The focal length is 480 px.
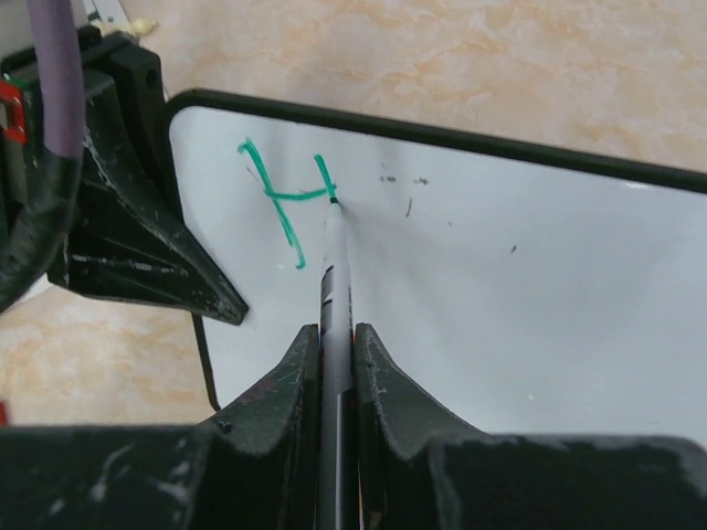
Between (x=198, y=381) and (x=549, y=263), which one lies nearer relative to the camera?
(x=549, y=263)

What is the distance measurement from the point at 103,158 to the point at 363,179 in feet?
0.320

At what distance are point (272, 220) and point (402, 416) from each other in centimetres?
13.5

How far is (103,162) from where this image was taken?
17.7 centimetres

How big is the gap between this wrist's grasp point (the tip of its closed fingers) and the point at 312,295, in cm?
7.3

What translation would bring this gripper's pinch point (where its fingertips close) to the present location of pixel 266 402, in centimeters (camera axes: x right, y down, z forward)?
(-1.1, 0.2, -6.6)

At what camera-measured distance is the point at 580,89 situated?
349 mm

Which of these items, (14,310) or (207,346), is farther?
(14,310)

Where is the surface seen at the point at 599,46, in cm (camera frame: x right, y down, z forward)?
(18.4, -16.3, 35.5)

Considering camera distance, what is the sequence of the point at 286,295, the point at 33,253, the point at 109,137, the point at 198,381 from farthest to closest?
the point at 198,381
the point at 286,295
the point at 109,137
the point at 33,253

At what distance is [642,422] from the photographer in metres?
0.230

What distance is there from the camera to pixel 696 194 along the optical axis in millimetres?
155

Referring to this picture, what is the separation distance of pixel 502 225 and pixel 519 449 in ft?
0.501

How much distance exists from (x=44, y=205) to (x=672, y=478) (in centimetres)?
11.8

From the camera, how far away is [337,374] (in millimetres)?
110

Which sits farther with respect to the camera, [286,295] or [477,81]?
[477,81]

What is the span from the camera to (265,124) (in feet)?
0.569

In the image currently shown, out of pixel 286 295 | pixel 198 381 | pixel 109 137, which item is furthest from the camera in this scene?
pixel 198 381

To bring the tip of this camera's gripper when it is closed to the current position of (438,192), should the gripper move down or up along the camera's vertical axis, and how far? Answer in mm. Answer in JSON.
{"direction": "up", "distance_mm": 48}

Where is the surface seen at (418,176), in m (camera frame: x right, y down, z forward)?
(0.023, -0.032, 0.172)

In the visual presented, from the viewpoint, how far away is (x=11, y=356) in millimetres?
343

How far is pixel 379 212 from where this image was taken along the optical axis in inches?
7.31

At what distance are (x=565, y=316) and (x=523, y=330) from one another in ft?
0.061

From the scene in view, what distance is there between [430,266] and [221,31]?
0.307m

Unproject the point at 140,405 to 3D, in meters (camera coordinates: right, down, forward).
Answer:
(-0.147, 0.097, 0.328)

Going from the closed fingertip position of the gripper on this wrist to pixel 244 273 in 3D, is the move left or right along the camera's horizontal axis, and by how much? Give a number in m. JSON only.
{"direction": "left", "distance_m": 0.046}

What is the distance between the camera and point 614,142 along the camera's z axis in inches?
13.32
